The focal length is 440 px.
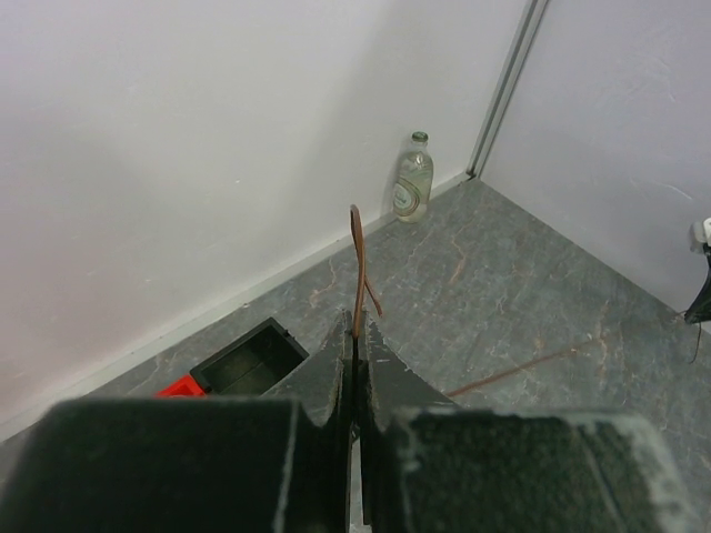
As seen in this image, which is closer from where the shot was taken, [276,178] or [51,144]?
[51,144]

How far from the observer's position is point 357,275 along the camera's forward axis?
28.75 inches

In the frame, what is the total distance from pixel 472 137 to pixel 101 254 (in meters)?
0.73

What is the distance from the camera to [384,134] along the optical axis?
0.71 m

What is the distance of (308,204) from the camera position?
26.83 inches

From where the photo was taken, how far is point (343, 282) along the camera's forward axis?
717 millimetres

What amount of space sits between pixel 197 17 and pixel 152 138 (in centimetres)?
12.4

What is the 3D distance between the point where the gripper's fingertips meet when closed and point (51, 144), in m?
0.38

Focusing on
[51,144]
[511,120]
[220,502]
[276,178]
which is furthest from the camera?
[511,120]

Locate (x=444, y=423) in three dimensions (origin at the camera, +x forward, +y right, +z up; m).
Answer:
(0.033, 0.006, -0.012)

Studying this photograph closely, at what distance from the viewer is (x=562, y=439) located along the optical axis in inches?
1.27

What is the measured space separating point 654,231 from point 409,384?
34.37 inches

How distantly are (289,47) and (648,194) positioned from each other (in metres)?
0.66

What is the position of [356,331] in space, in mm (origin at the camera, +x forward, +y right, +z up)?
(123, -2, -18)

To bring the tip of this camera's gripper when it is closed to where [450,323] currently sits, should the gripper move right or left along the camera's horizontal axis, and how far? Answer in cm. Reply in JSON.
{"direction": "right", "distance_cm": 14.1}

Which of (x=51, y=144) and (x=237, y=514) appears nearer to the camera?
(x=237, y=514)

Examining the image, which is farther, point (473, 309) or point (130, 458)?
point (473, 309)

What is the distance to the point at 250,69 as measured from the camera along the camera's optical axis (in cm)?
47.0

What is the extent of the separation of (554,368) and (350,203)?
42.1 centimetres

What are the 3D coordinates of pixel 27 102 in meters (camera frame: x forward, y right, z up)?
(0.350, -0.272, 0.134)

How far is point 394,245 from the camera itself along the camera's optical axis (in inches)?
31.06

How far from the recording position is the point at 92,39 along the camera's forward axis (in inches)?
13.96

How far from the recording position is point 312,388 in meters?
0.08

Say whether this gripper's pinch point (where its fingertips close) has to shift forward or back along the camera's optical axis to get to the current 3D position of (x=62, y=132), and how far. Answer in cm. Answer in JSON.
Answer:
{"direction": "forward", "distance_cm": 23.2}

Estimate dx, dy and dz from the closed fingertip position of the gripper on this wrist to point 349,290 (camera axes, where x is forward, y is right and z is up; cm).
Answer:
(55.9, -1.9, -1.8)

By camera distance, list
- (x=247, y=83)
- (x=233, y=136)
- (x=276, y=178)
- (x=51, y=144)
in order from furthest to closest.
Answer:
(x=276, y=178)
(x=233, y=136)
(x=247, y=83)
(x=51, y=144)

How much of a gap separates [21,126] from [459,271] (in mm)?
622
